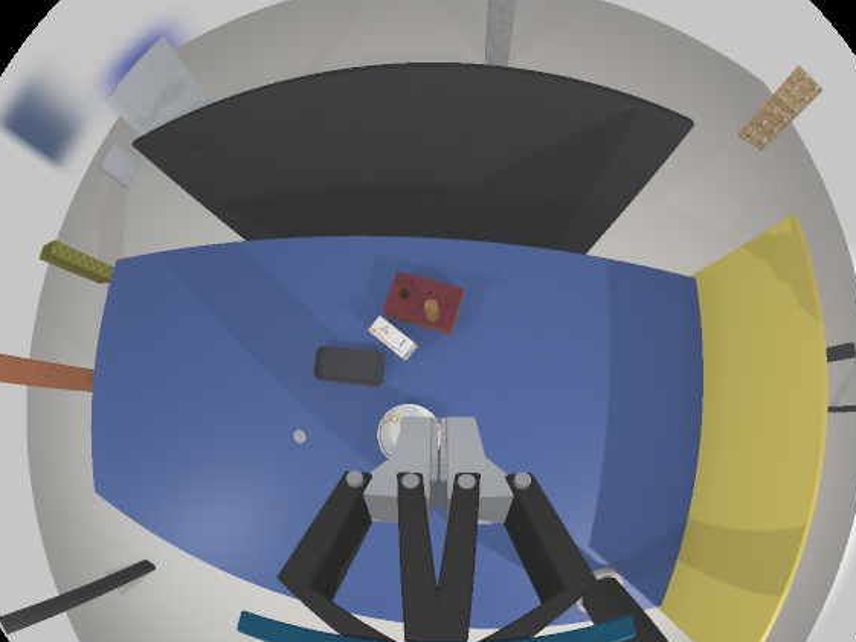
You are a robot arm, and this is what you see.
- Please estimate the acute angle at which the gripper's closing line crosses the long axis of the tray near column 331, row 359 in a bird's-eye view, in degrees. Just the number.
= 5
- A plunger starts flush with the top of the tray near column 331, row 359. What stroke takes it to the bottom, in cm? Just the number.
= 0.8
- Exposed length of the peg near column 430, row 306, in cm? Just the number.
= 4.5
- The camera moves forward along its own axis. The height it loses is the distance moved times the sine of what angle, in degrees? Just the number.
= 76
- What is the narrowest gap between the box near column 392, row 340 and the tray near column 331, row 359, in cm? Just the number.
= 1.3
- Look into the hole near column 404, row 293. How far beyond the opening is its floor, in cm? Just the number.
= 1.1
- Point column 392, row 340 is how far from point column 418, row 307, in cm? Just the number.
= 6.2
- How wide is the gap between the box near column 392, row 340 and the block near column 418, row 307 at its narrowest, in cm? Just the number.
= 0.8
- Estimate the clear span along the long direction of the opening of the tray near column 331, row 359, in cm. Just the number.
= 10.4
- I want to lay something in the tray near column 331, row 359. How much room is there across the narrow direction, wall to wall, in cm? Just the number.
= 4.7
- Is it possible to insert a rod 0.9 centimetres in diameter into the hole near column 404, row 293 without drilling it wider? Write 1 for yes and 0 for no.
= 1
